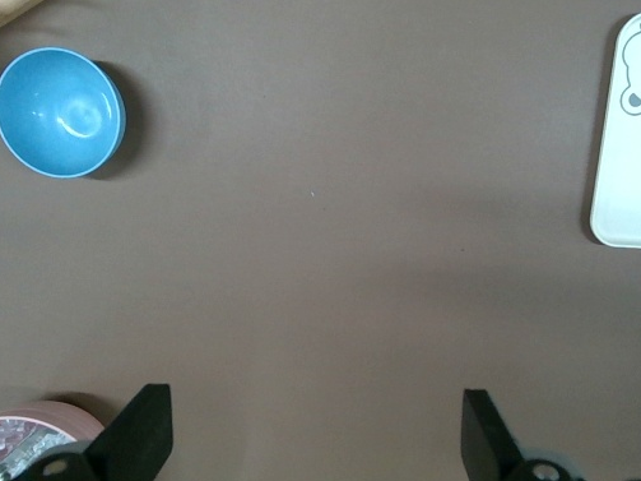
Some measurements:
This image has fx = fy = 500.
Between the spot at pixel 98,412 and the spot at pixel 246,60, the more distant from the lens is the spot at pixel 98,412.
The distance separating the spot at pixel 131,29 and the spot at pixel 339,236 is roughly 33.5 centimetres.
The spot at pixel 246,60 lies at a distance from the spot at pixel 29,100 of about 24.4 centimetres.
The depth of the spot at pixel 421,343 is 62.1 centimetres.
